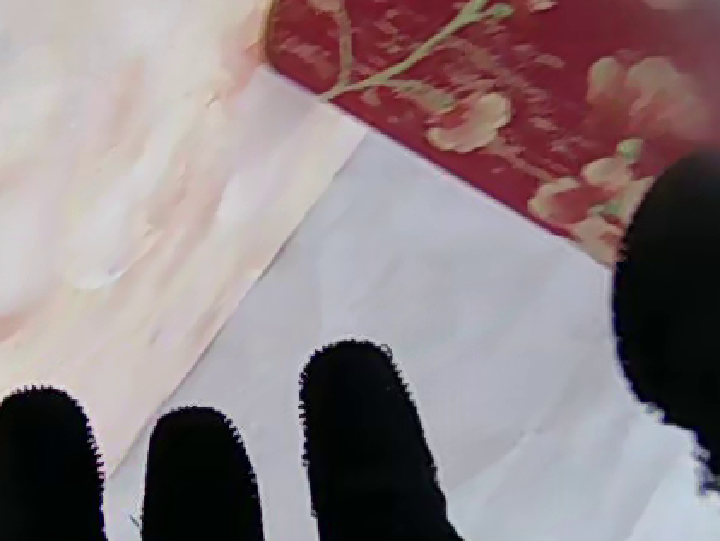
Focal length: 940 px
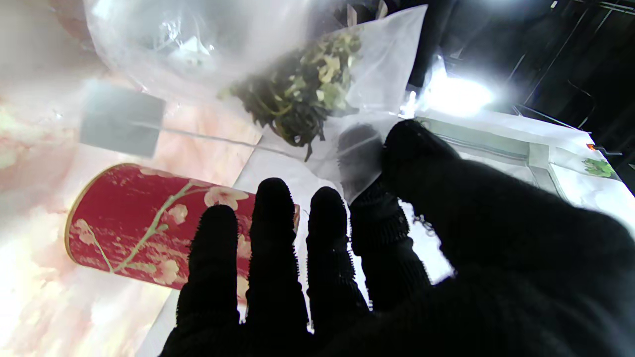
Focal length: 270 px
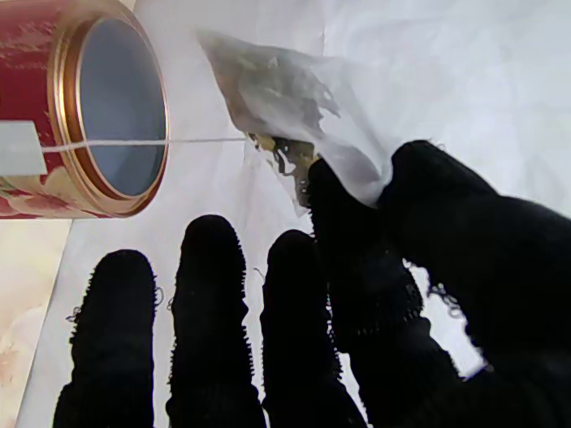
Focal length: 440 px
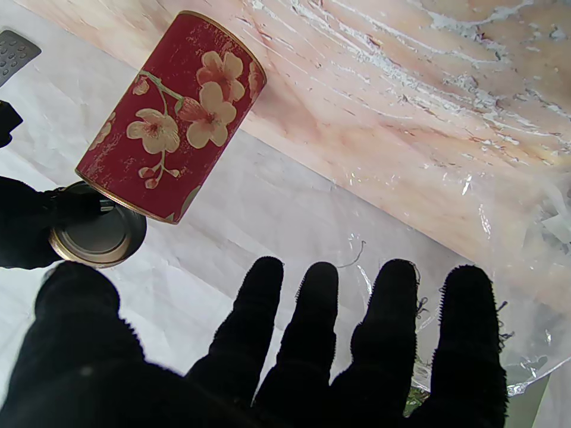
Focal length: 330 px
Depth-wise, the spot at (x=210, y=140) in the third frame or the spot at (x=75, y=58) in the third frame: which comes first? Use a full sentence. That would be the spot at (x=75, y=58) in the third frame.
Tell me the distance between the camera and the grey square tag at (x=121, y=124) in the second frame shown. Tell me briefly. About 256 millimeters from the camera.
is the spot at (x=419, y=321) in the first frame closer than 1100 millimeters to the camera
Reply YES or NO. YES
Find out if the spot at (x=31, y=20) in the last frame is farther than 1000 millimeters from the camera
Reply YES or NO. NO
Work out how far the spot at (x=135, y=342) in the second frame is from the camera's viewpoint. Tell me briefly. I'd say 360 millimeters.
